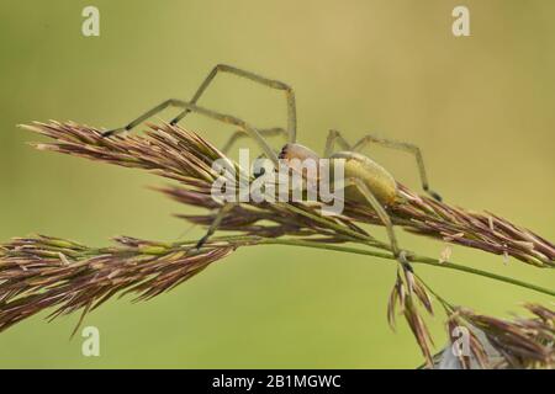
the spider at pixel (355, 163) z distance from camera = 13 cm
